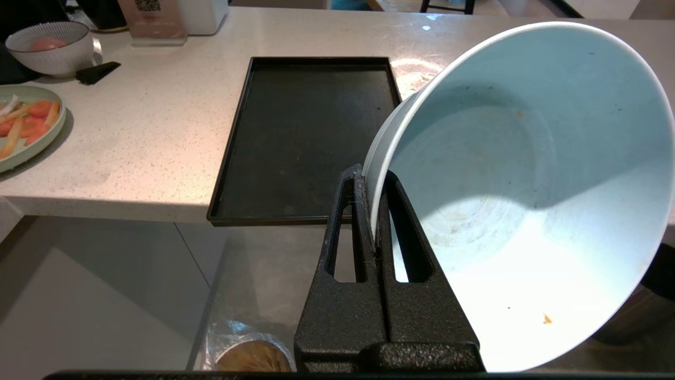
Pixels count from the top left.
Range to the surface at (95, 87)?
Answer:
about 55.6 centimeters
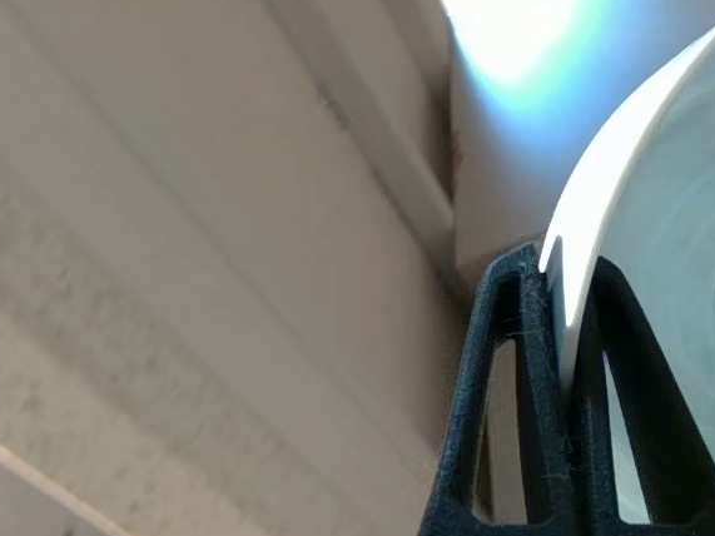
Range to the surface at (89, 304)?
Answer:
about 20.5 centimeters
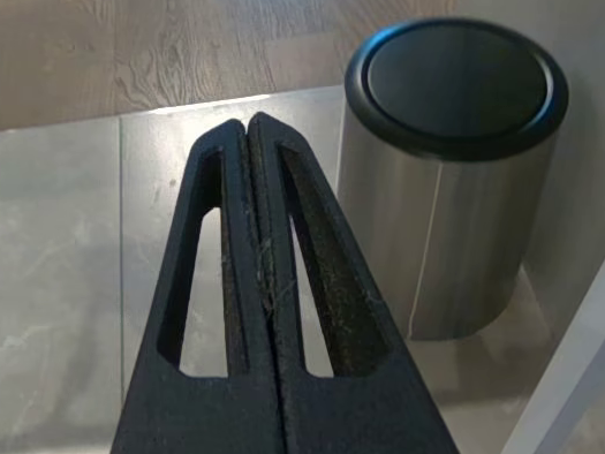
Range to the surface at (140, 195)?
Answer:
about 104.9 centimeters
